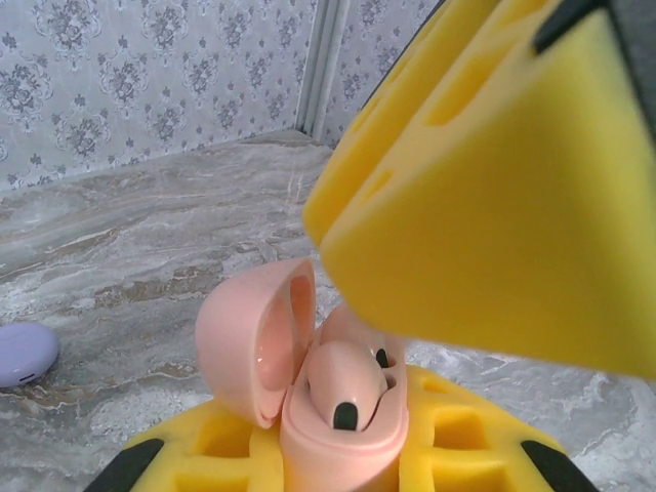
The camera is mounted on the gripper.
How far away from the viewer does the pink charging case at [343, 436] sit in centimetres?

Estimated at 5.7 cm.

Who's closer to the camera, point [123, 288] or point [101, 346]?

It looks like point [101, 346] is nearer.

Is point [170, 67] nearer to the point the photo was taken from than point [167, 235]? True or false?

False.

